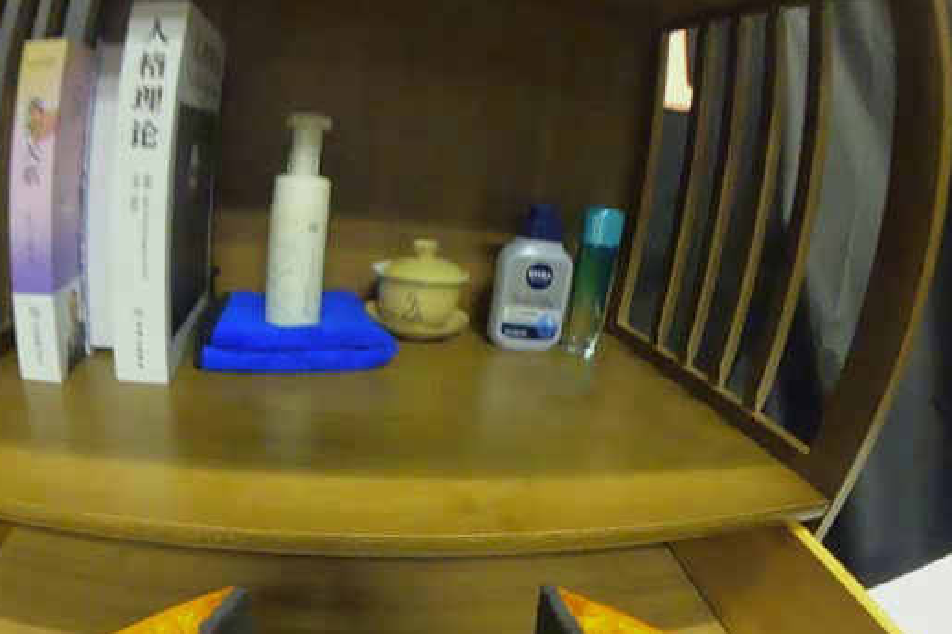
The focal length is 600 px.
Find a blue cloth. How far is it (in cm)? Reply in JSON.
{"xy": [247, 348], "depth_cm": 38.0}
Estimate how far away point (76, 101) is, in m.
0.28
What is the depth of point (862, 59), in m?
0.75
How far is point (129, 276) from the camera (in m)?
0.32
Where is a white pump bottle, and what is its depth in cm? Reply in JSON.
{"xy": [304, 192], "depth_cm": 41.0}
